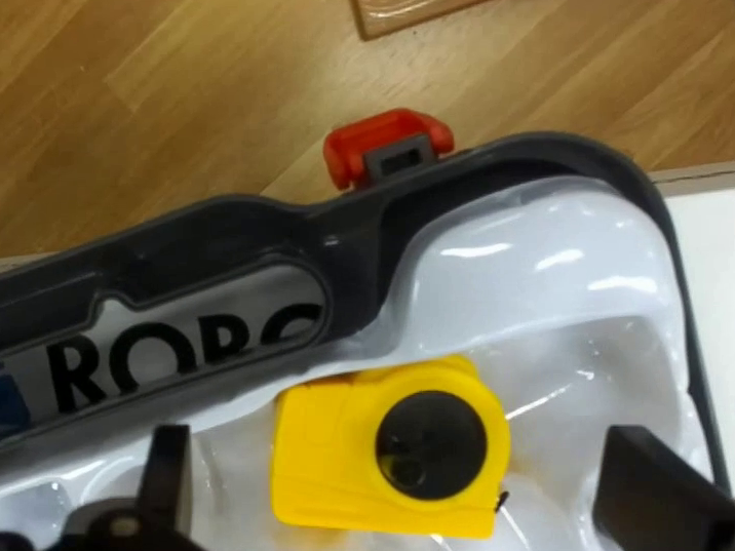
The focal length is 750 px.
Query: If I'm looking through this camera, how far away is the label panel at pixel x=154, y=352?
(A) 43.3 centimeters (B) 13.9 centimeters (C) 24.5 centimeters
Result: (C) 24.5 centimeters
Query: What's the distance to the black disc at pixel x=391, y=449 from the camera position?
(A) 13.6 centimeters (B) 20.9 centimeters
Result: (B) 20.9 centimeters
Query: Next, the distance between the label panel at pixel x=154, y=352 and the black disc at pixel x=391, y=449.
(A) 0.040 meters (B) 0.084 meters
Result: (B) 0.084 meters
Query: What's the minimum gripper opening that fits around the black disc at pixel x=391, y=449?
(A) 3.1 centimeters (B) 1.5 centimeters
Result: (A) 3.1 centimeters
